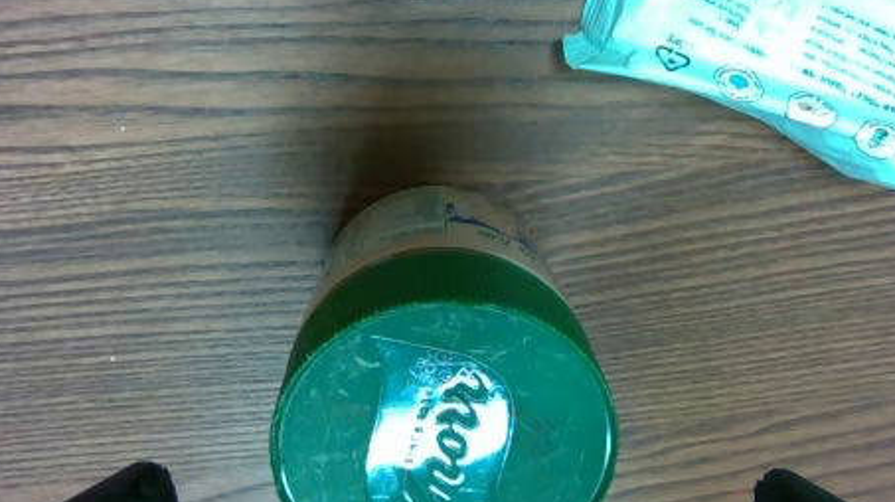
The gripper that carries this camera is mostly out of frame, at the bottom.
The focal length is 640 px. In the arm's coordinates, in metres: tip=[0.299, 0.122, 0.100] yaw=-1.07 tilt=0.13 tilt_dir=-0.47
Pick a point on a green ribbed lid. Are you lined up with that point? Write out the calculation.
Green ribbed lid: at (445, 435)
Going straight down, the gripper lands at: (456, 415)
Gap right in the picture: about -0.002 m
Gap up in the picture: about -0.004 m
Picture right, in the arm's axes = (cos(yaw), sin(yaw)) = (cos(-1.07), sin(-1.07)) = (0.480, -0.877)
Picture up, in the arm's axes = (-sin(yaw), cos(yaw)) = (0.877, 0.480)
Move = gap right * picture right + gap up * picture up = -0.002 * (0.480, -0.877) + (-0.004) * (0.877, 0.480) = (-0.004, 0.000) m
Target = tip + move = (0.299, 0.122) + (-0.004, 0.000) = (0.295, 0.122) m
Distance to move = sqrt((-0.004)^2 + 0.000^2) = 0.004 m
Lined up (within 0.02 m)? 0.004 < 0.02, so yes
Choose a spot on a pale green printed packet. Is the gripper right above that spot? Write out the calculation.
Pale green printed packet: at (894, 30)
Going straight down, the gripper lands at: (456, 415)
Gap right in the picture: about 0.113 m
Gap up in the picture: about 0.065 m
Picture right, in the arm's axes = (cos(yaw), sin(yaw)) = (cos(-1.07), sin(-1.07)) = (0.480, -0.877)
Picture up, in the arm's axes = (-sin(yaw), cos(yaw)) = (0.877, 0.480)
Move = gap right * picture right + gap up * picture up = 0.113 * (0.480, -0.877) + 0.065 * (0.877, 0.480) = (0.111, -0.068) m
Target = tip + move = (0.299, 0.122) + (0.111, -0.068) = (0.410, 0.054) m
Distance to move = sqrt(0.111^2 + (-0.068)^2) = 0.130 m
Lined up (within 0.02 m)? 0.130 >= 0.02, so no
